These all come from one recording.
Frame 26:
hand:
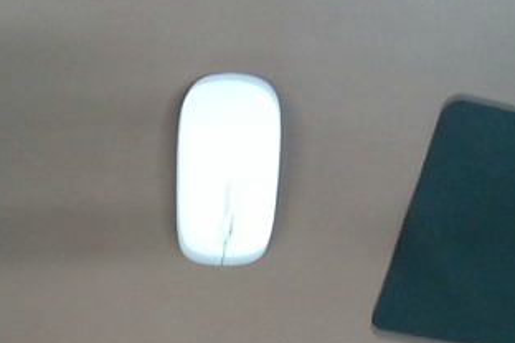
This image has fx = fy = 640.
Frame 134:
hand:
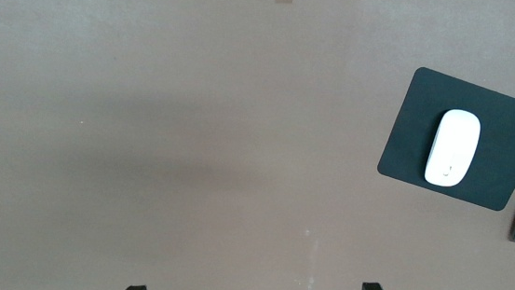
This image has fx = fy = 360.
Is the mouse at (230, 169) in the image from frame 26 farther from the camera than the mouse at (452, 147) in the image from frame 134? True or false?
false

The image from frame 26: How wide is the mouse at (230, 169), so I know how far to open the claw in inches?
2.4 inches

